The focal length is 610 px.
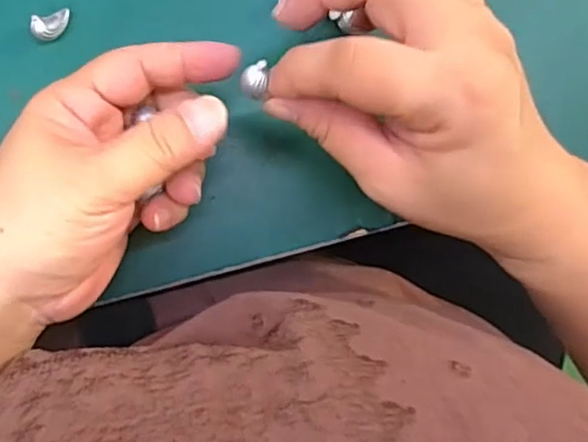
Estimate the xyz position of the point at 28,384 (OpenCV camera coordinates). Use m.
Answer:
(-0.090, 0.055, 0.202)

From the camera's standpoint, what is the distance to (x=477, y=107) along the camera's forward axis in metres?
0.20

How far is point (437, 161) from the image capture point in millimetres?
214

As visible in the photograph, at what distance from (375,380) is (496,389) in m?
0.04

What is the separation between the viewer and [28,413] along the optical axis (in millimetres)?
191

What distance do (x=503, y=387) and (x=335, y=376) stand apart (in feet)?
0.16

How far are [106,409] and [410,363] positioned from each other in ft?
0.31

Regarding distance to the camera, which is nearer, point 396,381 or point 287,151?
point 396,381

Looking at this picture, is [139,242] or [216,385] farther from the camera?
[139,242]

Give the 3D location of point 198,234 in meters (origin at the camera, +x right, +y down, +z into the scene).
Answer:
(-0.047, 0.006, 0.296)

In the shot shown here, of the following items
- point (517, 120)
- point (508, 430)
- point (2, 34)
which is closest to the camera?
point (508, 430)

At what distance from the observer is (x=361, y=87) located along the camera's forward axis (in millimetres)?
199

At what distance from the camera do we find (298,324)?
0.701 feet

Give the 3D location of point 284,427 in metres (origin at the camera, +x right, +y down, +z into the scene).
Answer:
(-0.004, 0.058, 0.186)

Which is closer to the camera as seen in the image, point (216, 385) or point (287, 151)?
point (216, 385)

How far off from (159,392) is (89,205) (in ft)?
0.21

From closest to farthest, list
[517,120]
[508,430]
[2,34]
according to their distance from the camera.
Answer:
1. [508,430]
2. [517,120]
3. [2,34]

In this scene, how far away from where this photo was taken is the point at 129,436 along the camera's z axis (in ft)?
0.59

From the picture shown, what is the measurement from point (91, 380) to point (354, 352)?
86 mm

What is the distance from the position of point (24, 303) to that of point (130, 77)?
0.09 m

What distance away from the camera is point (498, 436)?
18.5cm

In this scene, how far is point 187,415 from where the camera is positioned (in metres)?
0.18

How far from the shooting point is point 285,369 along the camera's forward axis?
19.6 centimetres
